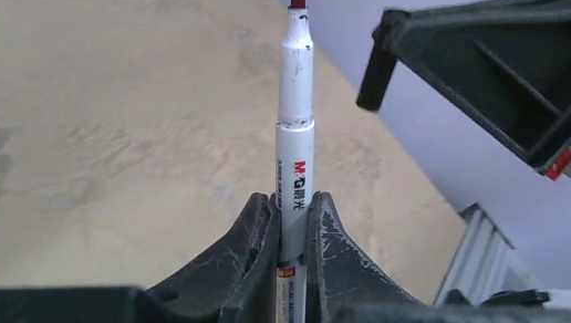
Compare the depth of the point at (x=43, y=246) and the point at (x=175, y=124). Which is farther?
=> Of the point at (x=43, y=246) and the point at (x=175, y=124), the more distant from the viewpoint is the point at (x=175, y=124).
is the camera less than 30 centimetres away from the point at (x=496, y=3)
=> yep
how far the point at (x=43, y=246) from the point at (x=175, y=124)
=> The point at (x=43, y=246) and the point at (x=175, y=124) sit about 18.7 centimetres from each other.
